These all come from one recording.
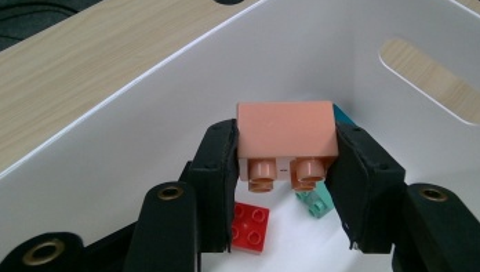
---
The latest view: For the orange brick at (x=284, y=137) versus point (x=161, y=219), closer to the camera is point (x=161, y=219).
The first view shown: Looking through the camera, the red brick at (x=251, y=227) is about 0.221m away.
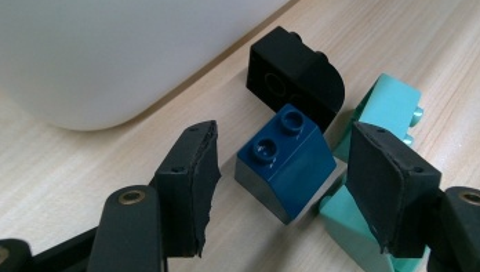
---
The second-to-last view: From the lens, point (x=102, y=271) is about 0.063m away.
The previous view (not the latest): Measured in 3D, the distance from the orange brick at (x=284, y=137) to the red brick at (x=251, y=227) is 0.152m.
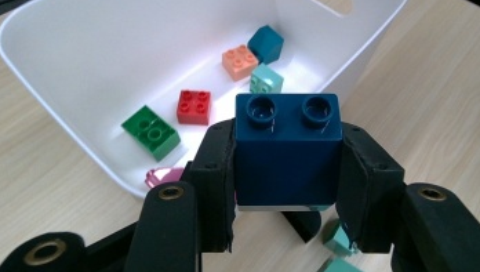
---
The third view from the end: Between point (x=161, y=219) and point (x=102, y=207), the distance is 0.122m.
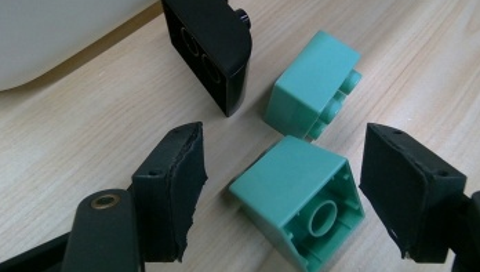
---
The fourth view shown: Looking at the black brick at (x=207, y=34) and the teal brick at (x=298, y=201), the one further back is the black brick.
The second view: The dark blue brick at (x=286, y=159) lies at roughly 0.112m from the camera.
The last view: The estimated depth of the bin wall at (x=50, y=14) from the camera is 0.107m.
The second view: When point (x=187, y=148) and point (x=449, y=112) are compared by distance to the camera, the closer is point (x=187, y=148).
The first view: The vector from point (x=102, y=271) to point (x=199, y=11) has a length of 0.344m.
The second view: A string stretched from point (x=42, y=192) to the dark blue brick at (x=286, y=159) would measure 0.104m.
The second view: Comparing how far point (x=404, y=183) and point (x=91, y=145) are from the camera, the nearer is point (x=404, y=183).
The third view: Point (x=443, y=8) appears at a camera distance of 0.437m.
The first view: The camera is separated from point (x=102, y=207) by 0.165m.
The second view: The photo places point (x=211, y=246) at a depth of 0.124m.
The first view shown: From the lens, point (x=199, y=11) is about 0.358m away.
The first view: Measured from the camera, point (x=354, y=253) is 0.232m away.
